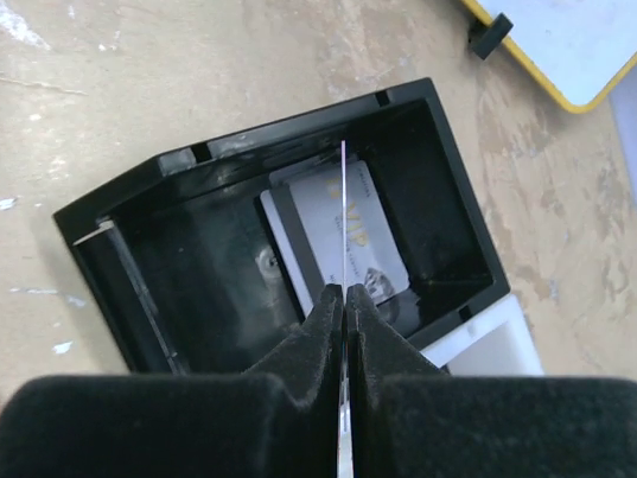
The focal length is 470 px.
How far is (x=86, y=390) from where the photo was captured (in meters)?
0.035

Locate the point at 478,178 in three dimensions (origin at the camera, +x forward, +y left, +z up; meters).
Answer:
(0.341, -0.120, 0.045)

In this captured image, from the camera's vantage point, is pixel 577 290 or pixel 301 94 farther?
pixel 577 290

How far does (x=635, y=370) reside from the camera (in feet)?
1.296

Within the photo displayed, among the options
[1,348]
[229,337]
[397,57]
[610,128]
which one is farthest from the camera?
[610,128]

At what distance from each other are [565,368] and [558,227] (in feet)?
0.376

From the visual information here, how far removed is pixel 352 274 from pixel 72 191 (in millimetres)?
153

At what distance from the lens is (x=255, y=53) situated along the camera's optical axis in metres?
0.278

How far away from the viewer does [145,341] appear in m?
0.200

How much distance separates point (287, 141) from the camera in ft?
0.637

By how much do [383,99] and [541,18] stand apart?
0.648ft

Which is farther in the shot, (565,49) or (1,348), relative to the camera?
(565,49)

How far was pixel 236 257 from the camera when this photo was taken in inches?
10.16

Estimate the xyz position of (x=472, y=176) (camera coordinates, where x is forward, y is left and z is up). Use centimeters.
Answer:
(33.8, -11.4, 4.7)

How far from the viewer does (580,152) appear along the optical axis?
1.291 feet

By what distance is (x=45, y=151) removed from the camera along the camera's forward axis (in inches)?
9.02

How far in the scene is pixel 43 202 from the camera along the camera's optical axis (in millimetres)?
226

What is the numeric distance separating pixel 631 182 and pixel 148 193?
43.7 centimetres

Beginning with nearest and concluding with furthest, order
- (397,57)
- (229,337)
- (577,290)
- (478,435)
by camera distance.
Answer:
(478,435) < (229,337) < (397,57) < (577,290)

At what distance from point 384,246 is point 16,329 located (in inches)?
7.68

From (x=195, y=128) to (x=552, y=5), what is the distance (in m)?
0.268

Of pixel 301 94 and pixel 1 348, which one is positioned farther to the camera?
pixel 301 94

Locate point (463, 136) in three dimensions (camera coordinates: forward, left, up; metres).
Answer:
(0.339, -0.107, 0.075)
